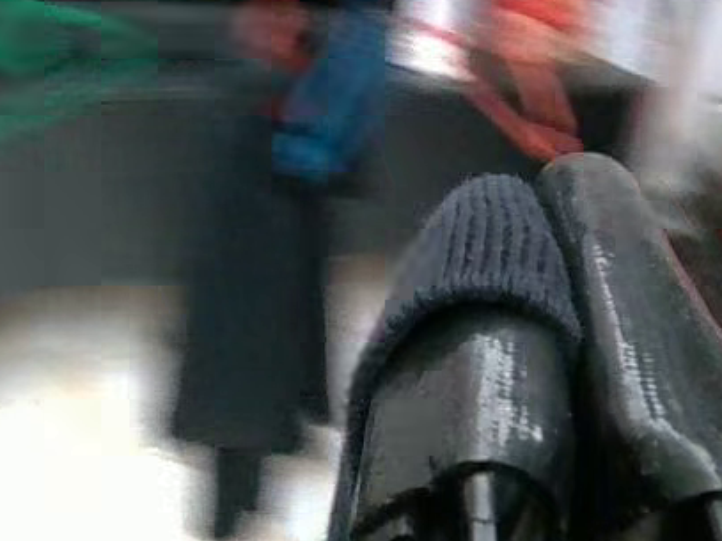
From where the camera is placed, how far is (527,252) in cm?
6.5

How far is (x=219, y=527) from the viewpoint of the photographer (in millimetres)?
972

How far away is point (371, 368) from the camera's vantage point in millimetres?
66

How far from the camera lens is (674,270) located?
0.069m

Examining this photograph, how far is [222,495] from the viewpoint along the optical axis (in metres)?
0.940

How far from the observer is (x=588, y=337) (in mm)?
62

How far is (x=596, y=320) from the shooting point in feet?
0.203
